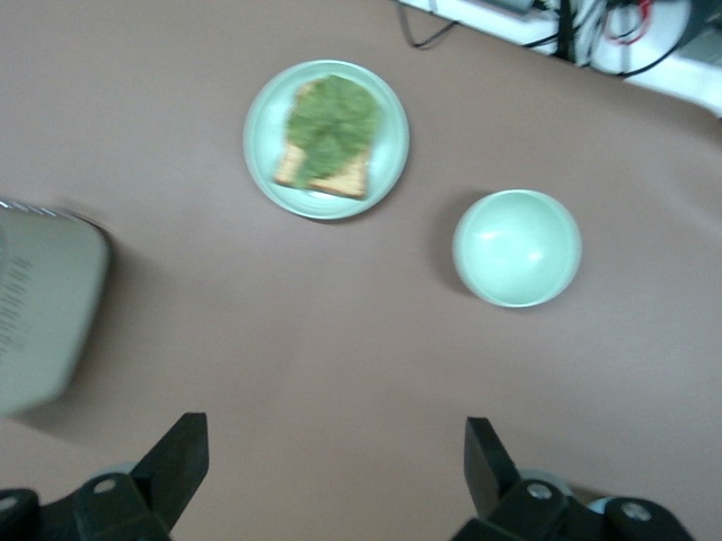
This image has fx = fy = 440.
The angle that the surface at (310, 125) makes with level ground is 7 degrees.
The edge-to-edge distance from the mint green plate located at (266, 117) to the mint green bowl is 0.092 metres.
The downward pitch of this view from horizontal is 86 degrees.
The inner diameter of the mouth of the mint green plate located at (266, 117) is 0.191 metres.
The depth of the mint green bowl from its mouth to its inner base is 0.044 metres.
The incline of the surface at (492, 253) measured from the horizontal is 5 degrees.
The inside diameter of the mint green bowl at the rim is 0.127 metres.
